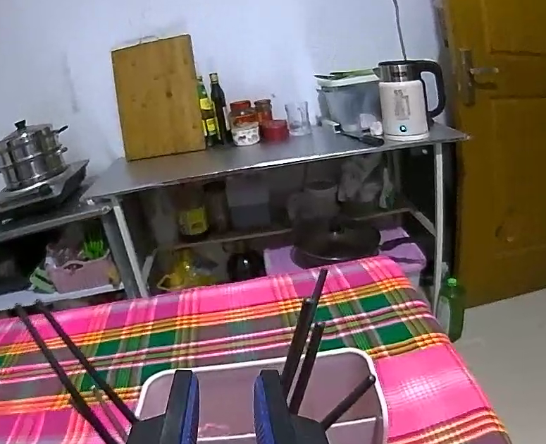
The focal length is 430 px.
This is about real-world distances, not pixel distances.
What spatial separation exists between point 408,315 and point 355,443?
304 millimetres

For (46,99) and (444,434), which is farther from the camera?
(46,99)

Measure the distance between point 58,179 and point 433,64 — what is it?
1.230 meters

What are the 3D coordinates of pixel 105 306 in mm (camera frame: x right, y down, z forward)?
(-266, 132, 645)

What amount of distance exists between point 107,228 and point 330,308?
2.957 feet

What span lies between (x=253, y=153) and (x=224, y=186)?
272 mm

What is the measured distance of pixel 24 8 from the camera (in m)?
1.367

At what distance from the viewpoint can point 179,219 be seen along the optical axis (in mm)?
1590

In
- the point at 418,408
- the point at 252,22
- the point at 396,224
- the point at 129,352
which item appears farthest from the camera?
the point at 396,224

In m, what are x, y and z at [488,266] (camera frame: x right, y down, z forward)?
(0.849, 0.149, 1.546)

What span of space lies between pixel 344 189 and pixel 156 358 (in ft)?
3.981

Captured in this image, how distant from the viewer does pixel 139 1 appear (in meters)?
1.439

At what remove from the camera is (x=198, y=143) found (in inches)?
61.28

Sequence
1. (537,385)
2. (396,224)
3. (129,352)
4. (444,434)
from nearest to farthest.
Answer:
(444,434)
(129,352)
(537,385)
(396,224)

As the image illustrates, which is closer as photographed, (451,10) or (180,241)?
(451,10)

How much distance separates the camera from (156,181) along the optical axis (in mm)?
1237

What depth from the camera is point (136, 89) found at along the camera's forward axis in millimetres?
1515

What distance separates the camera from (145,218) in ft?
5.050

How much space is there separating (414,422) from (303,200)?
1289 millimetres

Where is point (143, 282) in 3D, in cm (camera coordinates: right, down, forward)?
(-42.2, 19.4, 136.2)

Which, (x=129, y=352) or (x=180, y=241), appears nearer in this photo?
(x=129, y=352)

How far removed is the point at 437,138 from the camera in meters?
1.231

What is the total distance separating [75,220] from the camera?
1.201 metres
